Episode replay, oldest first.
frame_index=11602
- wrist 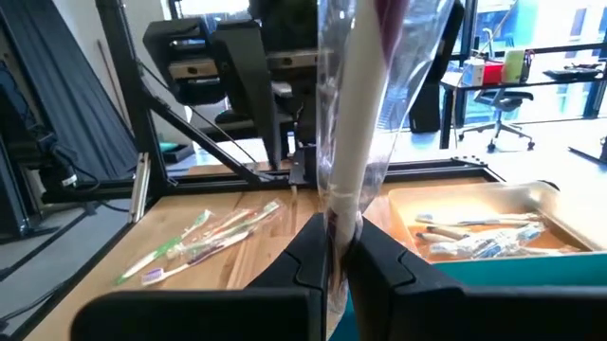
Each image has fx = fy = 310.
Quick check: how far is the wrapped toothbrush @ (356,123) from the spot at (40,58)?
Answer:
3.02 metres.
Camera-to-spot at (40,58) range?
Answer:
2.21 metres.
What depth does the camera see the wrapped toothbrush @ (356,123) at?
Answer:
0.07 metres.
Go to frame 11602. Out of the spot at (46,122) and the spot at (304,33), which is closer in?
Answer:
The spot at (304,33).
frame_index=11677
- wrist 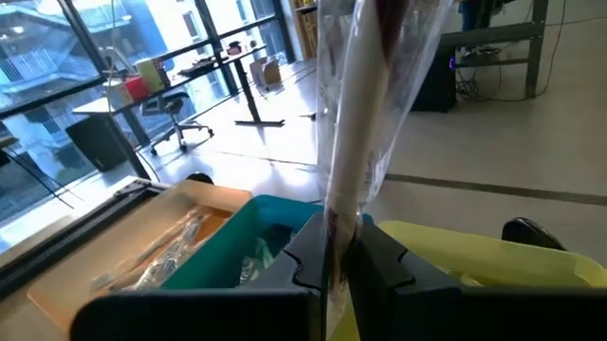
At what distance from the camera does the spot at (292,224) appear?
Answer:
0.43 metres.
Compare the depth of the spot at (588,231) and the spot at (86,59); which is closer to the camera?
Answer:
The spot at (588,231).
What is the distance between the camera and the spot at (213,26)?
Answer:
4.10 metres.
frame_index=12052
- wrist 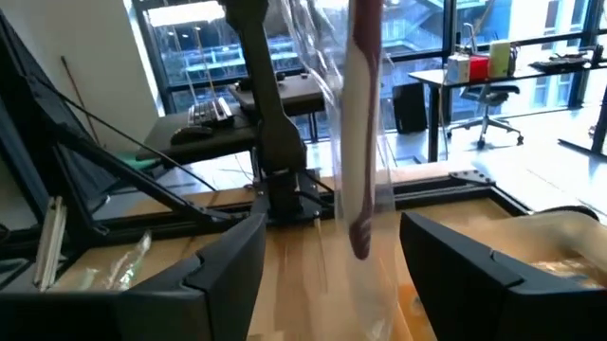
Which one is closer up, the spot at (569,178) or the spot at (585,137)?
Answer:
The spot at (569,178).
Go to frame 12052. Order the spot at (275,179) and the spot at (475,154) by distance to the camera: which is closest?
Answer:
The spot at (275,179).
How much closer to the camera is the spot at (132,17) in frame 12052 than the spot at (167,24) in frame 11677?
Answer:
0.68 metres.
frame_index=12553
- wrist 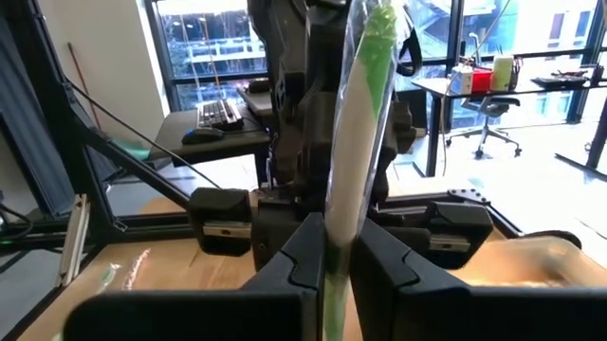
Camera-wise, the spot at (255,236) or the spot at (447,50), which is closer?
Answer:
The spot at (255,236).
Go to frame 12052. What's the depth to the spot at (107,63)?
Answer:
3.01 metres.
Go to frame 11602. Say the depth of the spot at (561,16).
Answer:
3.16 metres.
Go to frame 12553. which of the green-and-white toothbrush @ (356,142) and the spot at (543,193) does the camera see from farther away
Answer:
The spot at (543,193).
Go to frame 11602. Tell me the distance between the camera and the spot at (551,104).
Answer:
3.48 metres.
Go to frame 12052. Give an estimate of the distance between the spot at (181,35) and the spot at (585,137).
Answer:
4.08 metres.
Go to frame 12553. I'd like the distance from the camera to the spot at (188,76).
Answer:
3.33 metres.
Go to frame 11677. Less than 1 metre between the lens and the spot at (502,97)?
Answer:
Nope.
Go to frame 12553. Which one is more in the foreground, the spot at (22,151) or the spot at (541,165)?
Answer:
The spot at (22,151).
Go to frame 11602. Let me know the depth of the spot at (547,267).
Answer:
0.34 metres.
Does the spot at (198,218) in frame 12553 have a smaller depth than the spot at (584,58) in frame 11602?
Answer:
Yep.
